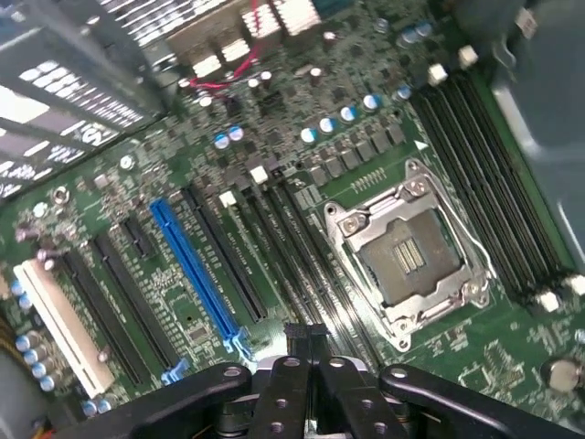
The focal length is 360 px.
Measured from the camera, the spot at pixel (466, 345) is 22.4 cm away.
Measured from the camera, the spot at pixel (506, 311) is 22.4 cm away.
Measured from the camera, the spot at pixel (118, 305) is 21.6 cm away.
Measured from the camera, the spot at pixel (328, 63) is 21.3 cm away.
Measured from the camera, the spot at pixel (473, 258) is 22.0 cm away.
